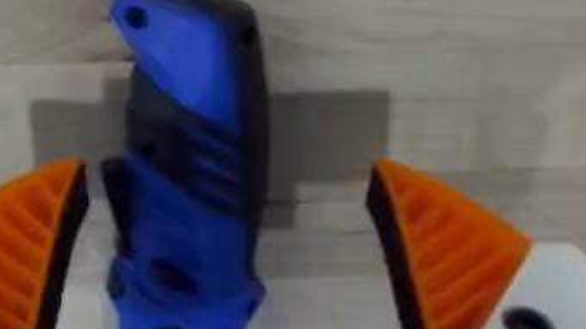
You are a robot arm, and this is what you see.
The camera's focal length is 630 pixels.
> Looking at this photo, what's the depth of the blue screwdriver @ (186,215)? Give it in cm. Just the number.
18.2
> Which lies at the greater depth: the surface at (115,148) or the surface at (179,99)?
surface at (115,148)
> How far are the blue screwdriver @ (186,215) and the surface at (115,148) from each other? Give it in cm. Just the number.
5.0
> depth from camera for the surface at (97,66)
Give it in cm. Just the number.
20.4
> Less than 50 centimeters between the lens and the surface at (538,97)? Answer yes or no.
Yes.
